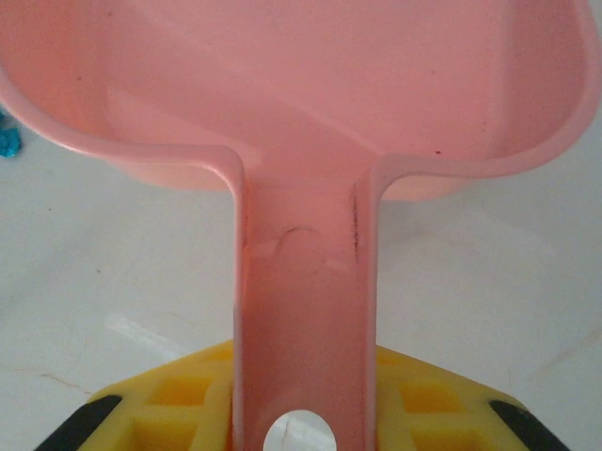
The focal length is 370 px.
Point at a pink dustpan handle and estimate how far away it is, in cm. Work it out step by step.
Pixel: (306, 309)
Edge pixels: (304, 408), (306, 180)
Size in pixels = sqrt((306 - 304)^2 + (408 - 180)^2) = 228 px
Physical size ≈ 4.0 cm
Distance = focal length * physical size / size in pixels = 370 * 4.0 / 228 = 6.5 cm
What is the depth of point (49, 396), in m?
0.25
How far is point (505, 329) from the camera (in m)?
0.21
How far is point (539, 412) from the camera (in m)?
0.21
